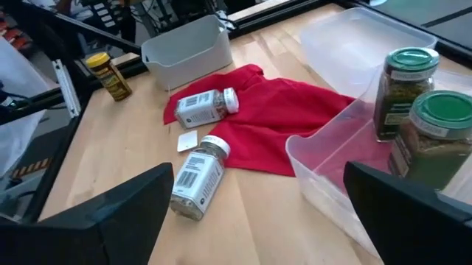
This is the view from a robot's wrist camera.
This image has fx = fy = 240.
**Question:** If the green-capped jar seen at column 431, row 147 and the white cap seen at column 230, row 96 got mixed up and traded places, where would the white cap seen at column 230, row 96 sit relative to the green-capped jar afterward, right or left?
(A) left
(B) right
**Answer:** B

**Question:** Flicking between left and right images of a stereo camera here, which would appear to jump more: the white cap seen at column 230, row 96 or the green cap seen at column 441, row 107?
(A) the white cap
(B) the green cap
**Answer:** B

**Question:** If y counts upward from the bottom of the image, does max(y of the green-capped jar, y of the white cap seen at column 230, row 96) equal the y of the green-capped jar?
(A) no
(B) yes
**Answer:** A

**Question:** If the image were spun a whole turn in its own plane, would the white cap seen at column 230, row 96 lie to the left or right of the green-capped jar?
(A) right
(B) left
**Answer:** B

**Question:** If the green cap seen at column 441, row 107 were pushed a little toward the right edge of the frame, would it get farther from the centre?
(A) no
(B) yes
**Answer:** B

